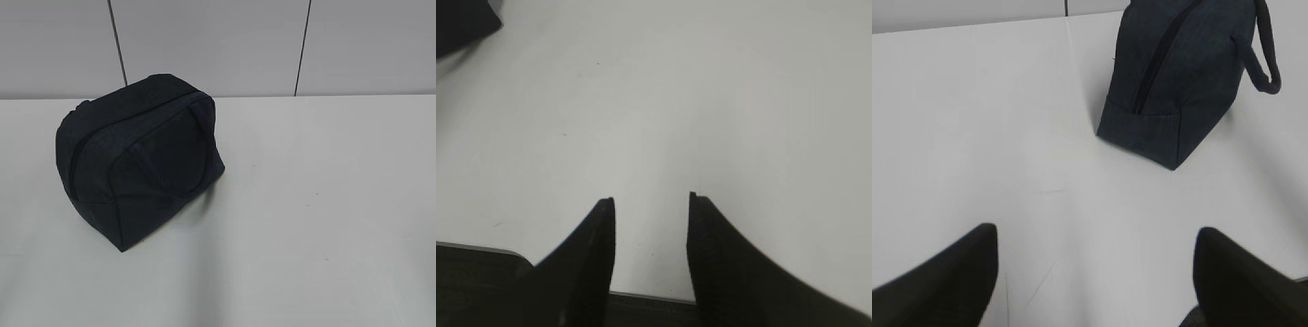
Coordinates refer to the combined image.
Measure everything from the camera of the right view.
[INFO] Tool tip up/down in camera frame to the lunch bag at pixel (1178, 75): up
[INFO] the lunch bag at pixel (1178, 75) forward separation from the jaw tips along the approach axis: 0.255 metres
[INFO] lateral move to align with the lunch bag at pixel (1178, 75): right 0.087 metres
